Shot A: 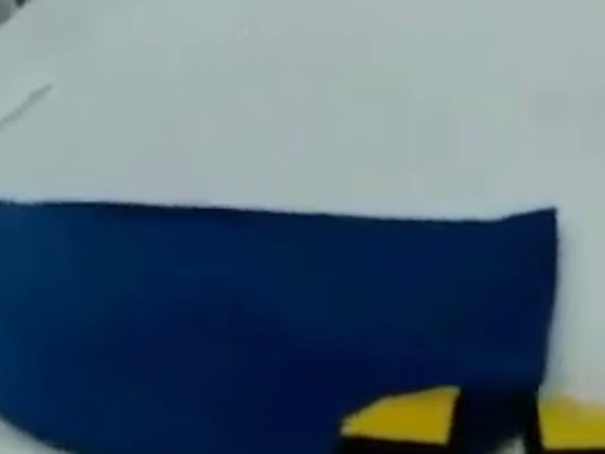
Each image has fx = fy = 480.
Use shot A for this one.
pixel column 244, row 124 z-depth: 0.24 meters
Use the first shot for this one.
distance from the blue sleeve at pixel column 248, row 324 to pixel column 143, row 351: 0.05 meters
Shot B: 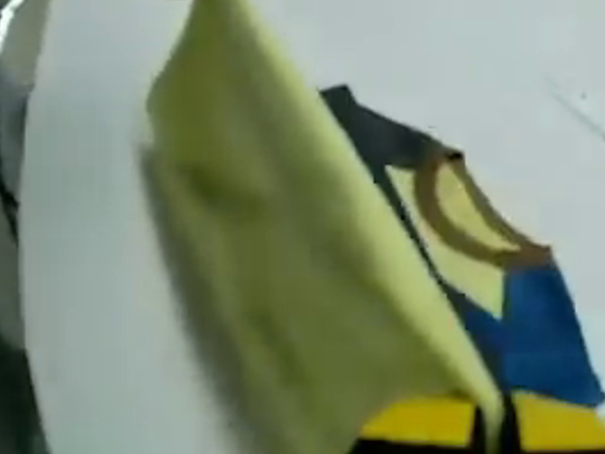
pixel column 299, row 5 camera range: 0.59 meters
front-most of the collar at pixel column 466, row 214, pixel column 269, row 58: pixel column 269, row 58
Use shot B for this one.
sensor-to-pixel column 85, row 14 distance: 0.58 meters
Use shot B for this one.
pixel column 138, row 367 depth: 0.28 meters
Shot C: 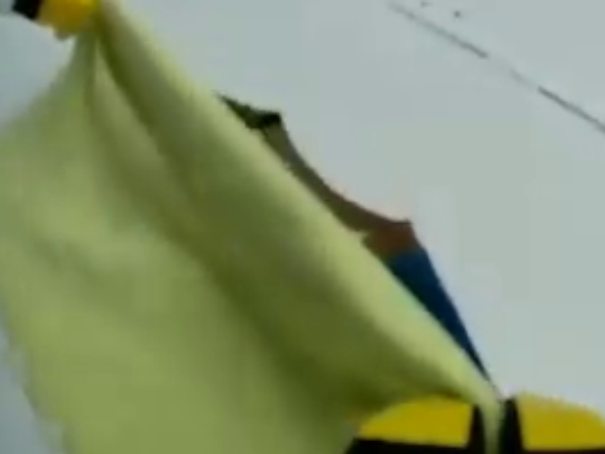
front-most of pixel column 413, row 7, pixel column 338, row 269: pixel column 338, row 269
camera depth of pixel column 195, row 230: 0.22 meters
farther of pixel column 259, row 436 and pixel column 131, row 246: pixel column 131, row 246
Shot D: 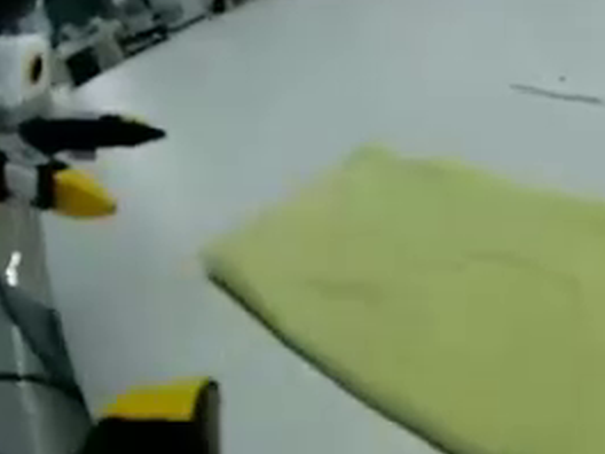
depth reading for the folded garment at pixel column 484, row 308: 0.28 meters
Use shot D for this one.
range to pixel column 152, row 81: 1.22 meters
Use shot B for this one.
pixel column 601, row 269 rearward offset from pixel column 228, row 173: 0.05 meters
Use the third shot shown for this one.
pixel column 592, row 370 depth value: 0.20 meters
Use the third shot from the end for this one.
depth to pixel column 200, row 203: 0.32 meters
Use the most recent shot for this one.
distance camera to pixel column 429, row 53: 0.71 meters
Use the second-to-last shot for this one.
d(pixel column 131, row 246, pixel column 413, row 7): 0.34 meters
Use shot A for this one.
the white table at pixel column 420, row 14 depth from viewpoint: 0.23 meters
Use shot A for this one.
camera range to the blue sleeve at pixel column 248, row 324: 0.16 meters
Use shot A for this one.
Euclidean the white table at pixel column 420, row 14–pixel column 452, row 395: 0.20 meters
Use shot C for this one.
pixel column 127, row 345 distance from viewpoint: 0.21 meters
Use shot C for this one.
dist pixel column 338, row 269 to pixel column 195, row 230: 0.09 meters
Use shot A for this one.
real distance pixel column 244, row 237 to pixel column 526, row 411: 0.12 meters
